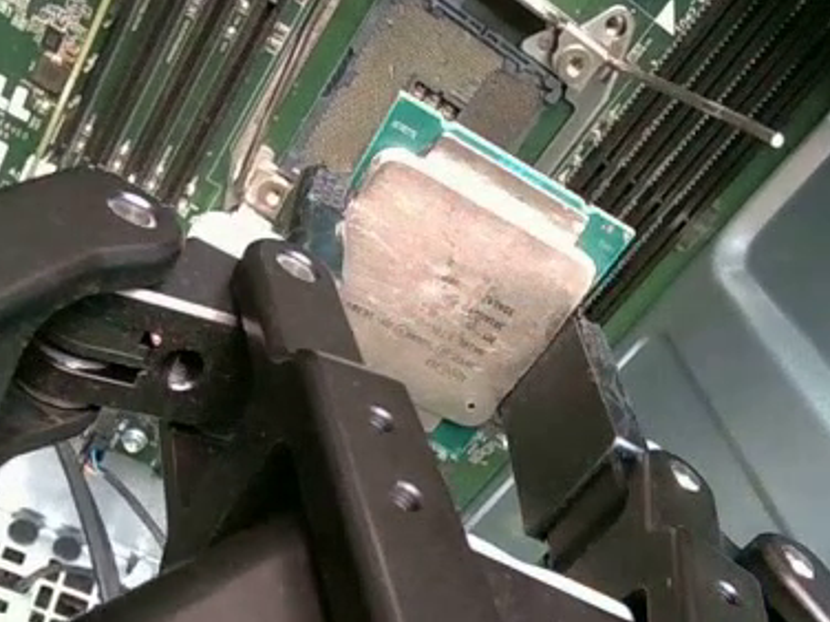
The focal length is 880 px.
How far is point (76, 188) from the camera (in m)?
0.104
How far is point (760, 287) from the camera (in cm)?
23.7
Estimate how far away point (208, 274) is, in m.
0.116
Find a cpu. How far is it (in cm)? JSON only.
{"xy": [462, 283], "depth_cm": 15.0}
